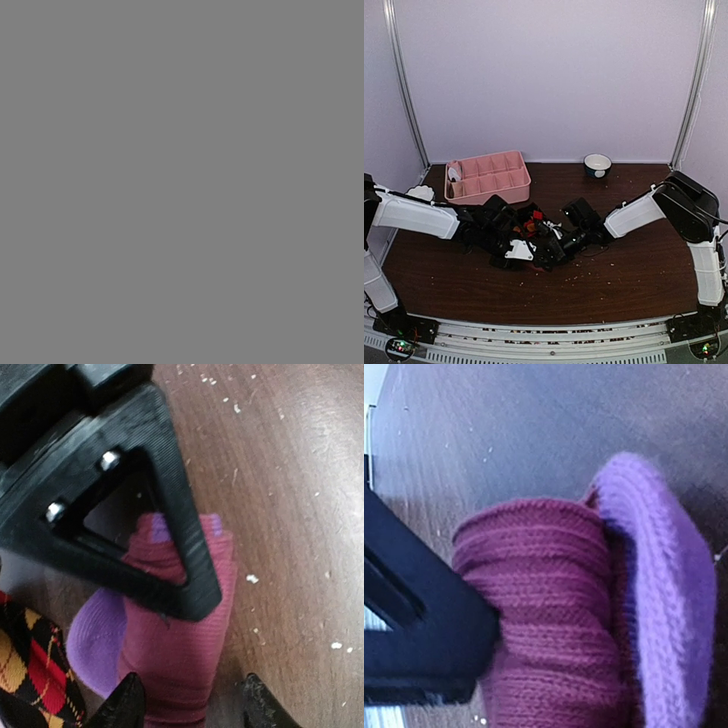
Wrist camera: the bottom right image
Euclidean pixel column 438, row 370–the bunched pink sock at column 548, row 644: 22.8 cm
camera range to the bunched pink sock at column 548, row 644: 7.4 cm
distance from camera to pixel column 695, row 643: 6.3 cm
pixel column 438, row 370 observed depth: 24.2 cm
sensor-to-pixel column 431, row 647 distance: 7.1 cm
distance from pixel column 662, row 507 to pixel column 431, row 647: 4.9 cm
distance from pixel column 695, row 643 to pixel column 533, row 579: 3.4 cm
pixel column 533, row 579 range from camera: 7.9 cm
